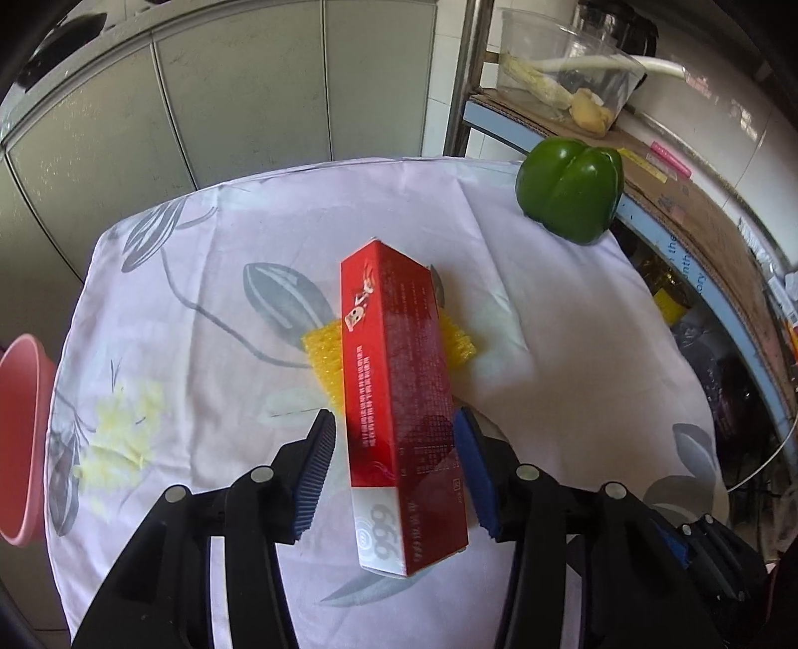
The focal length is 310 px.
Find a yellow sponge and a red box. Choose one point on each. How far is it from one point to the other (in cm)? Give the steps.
Yellow sponge: pixel (323, 364), depth ≈ 15.2 cm
Red box: pixel (399, 399), depth ≈ 10.8 cm
Gap across the image ≈ 3.9 cm
Depth gap = 15.2 - 10.8 = 4.4 cm
Distance = √(gap across the image² + depth gap²) = √(3.9² + 4.4²) = 5.9 cm
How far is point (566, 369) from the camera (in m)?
0.166
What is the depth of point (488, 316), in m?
0.182
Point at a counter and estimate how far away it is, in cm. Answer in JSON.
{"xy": [548, 374], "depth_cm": 16.4}
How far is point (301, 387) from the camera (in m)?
0.153
